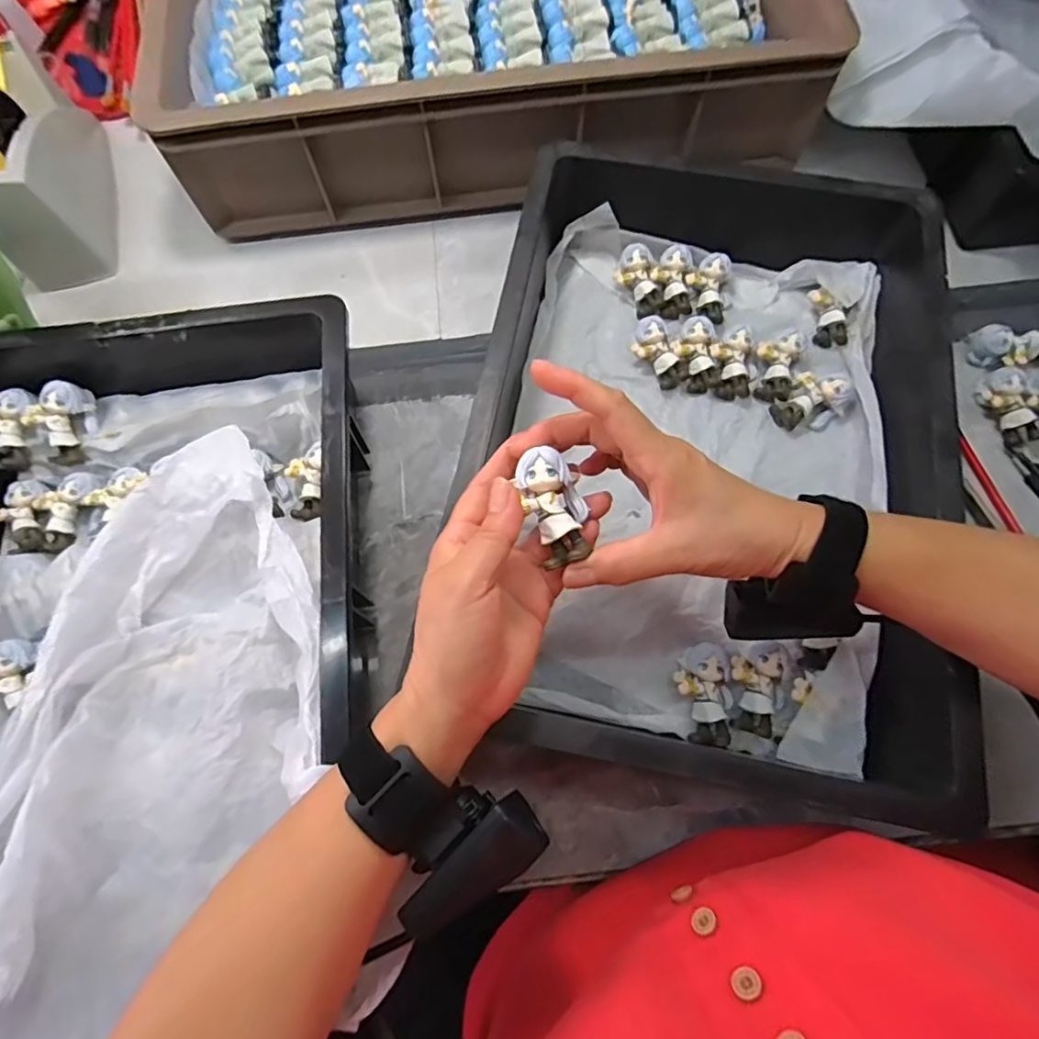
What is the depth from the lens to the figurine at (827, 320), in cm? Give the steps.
Edge pixels: (821, 286), (829, 348)
Physical span across the line of sight ≈ 5.3 cm
Span in the image = √((829 - 821)² + (348 - 286)²) = 63 px
Focal length ≈ 560 px
Depth = focal length · physical span / span in the image = 560 · 5.3 / 63 = 47.1 cm
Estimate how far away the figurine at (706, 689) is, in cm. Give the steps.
Edge pixels: (703, 643), (714, 747)
Physical span across the line of sight ≈ 6.9 cm
Span in the image = √((714 - 703)² + (747 - 643)²) = 105 px
Depth = focal length · physical span / span in the image = 560 · 6.9 / 105 = 36.8 cm
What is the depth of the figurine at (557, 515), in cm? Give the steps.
Edge pixels: (533, 447), (577, 562)
Physical span across the line of sight ≈ 6.3 cm
Span in the image = √((577 - 533)² + (562 - 447)²) = 123 px
Depth = focal length · physical span / span in the image = 560 · 6.3 / 123 = 28.7 cm
